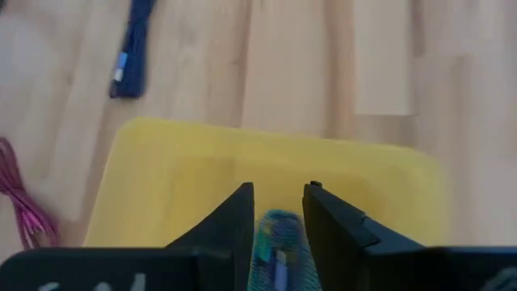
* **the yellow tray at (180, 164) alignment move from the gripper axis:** 2.9 in left, 1.4 in down.
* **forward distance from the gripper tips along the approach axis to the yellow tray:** 4.1 in.
